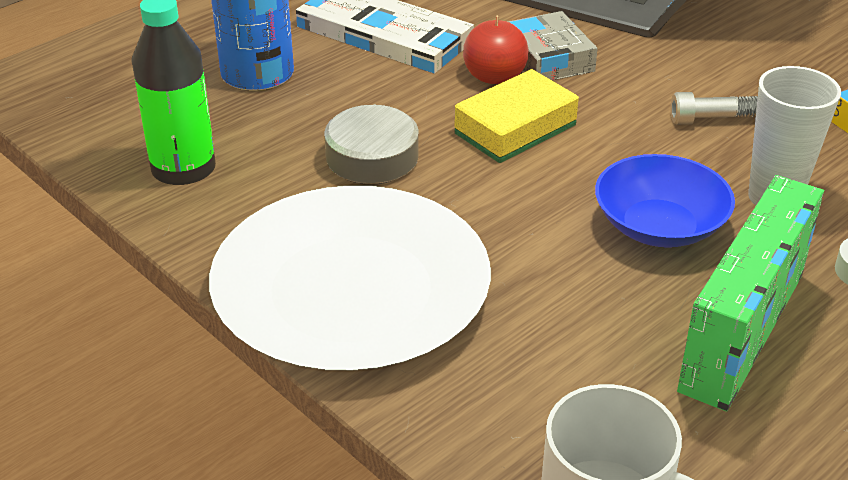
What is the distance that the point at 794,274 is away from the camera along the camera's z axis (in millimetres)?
950

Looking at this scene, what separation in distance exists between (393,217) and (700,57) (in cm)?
42.2

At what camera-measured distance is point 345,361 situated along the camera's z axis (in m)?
0.89

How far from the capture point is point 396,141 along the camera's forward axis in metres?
1.08

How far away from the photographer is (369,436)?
861 millimetres

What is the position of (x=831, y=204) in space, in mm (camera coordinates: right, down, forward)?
(357, -31, 1068)

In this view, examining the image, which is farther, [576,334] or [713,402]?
[576,334]

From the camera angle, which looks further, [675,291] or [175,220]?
[175,220]

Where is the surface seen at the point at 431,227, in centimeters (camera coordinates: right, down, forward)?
(0.6, -1.0, 102.1)

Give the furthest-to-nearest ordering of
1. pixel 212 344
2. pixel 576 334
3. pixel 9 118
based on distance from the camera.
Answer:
pixel 212 344, pixel 9 118, pixel 576 334

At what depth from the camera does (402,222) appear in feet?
3.38

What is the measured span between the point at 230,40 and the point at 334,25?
14.2 centimetres

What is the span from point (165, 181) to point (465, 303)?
12.57 inches

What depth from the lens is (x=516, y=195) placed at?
1079 millimetres

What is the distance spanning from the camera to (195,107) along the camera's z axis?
105.2 cm

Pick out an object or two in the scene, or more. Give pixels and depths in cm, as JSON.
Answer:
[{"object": "box", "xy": [556, 46], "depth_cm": 122.3}]

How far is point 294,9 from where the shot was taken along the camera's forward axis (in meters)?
1.34

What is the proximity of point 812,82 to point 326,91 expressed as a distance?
463mm
